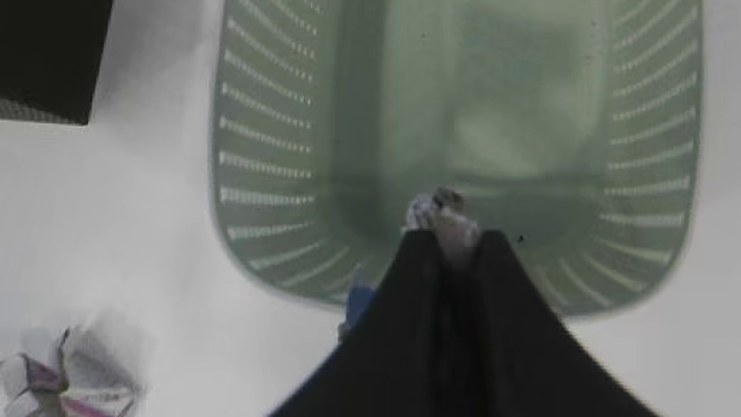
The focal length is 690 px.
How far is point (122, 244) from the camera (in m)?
0.303
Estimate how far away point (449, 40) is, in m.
0.319
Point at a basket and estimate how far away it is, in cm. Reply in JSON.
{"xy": [462, 12], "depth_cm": 32.2}
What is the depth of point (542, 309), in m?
0.091
